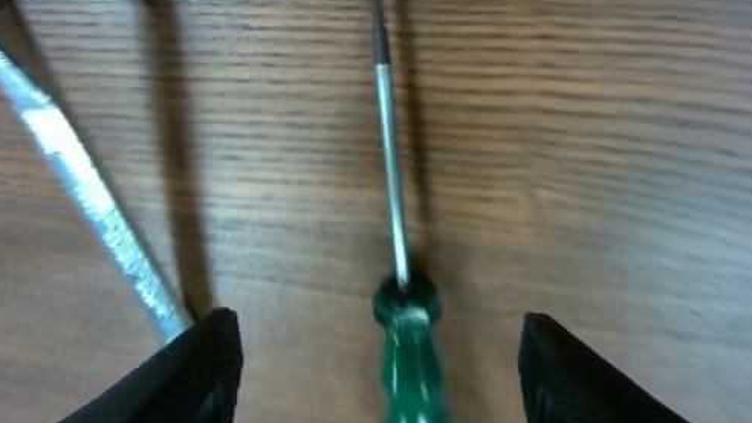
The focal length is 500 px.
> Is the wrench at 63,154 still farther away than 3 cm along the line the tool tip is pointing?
Nope
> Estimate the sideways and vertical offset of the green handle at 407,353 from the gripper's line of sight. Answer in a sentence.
You'd go 0.7 cm to the right and 2.1 cm down.
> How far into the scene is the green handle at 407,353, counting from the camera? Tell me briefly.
Around 11.7 cm.
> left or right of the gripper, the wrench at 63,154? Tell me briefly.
left
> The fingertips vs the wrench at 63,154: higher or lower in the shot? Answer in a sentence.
In the shot, the fingertips appear lower than the wrench at 63,154.
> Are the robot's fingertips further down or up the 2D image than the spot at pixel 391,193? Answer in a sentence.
The robot's fingertips are further down in the 2D image.
